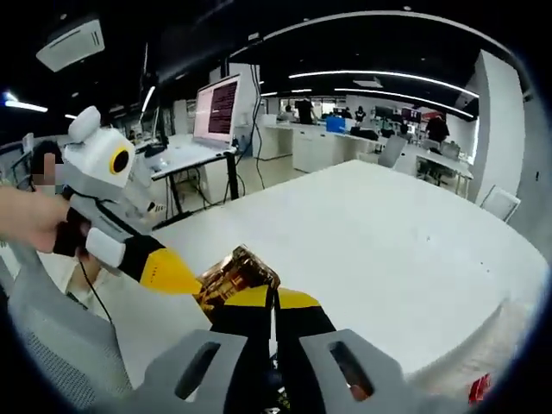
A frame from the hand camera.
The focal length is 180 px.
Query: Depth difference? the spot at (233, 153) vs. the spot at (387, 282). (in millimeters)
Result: Just about 262 mm.
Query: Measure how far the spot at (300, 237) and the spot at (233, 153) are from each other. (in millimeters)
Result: Approximately 311 mm.
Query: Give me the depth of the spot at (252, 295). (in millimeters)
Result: Approximately 97 mm.
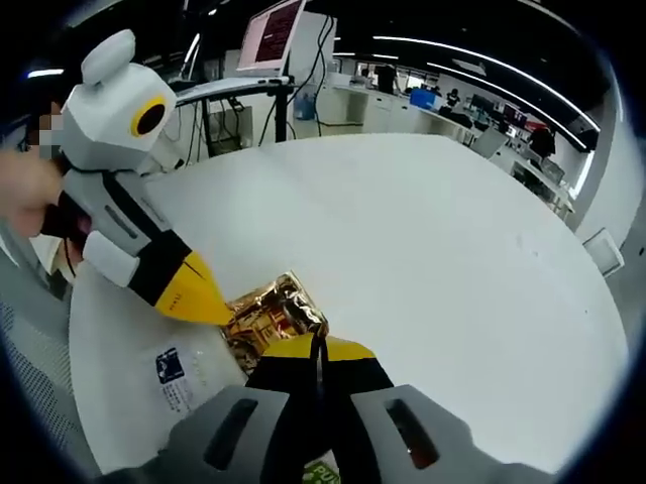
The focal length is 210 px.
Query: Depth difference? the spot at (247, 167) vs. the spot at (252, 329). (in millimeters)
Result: Just about 179 mm.
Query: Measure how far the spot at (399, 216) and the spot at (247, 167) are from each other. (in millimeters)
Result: Approximately 231 mm.
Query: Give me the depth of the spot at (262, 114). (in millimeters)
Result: Approximately 1632 mm.
